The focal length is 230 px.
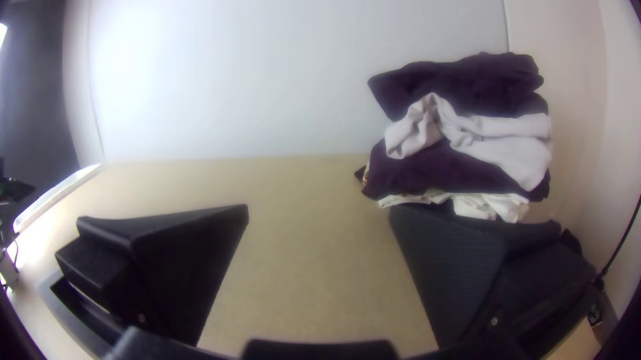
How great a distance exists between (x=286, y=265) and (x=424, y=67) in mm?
306

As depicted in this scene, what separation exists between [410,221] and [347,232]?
229 mm

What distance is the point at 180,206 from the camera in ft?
1.24

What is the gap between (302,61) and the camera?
58.8 cm

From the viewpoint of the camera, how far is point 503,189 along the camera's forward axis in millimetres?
206

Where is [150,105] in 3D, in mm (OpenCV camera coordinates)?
(-650, -180, 684)

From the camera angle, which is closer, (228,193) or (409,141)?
(409,141)

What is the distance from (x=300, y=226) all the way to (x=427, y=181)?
18.5 centimetres

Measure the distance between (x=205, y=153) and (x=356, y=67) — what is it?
56.8 centimetres

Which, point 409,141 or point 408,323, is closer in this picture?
point 408,323

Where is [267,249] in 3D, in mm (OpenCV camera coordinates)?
(-70, 127, 275)

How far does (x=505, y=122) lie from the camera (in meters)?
0.20

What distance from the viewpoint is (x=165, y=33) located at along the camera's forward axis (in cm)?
57.5

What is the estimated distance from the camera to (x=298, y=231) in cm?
31.0

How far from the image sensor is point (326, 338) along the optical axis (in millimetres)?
155

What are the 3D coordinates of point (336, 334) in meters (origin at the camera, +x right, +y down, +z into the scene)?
(0.014, 0.164, 0.158)

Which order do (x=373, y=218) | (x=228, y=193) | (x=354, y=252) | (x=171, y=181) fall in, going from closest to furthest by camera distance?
1. (x=354, y=252)
2. (x=373, y=218)
3. (x=228, y=193)
4. (x=171, y=181)

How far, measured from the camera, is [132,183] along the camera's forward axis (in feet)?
1.61

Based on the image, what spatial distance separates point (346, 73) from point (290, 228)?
440 mm

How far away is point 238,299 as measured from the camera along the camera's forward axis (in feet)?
0.65

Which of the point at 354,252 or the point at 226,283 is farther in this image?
the point at 354,252

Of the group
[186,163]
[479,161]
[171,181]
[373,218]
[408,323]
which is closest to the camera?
[408,323]

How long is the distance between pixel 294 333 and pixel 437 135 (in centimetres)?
27.4
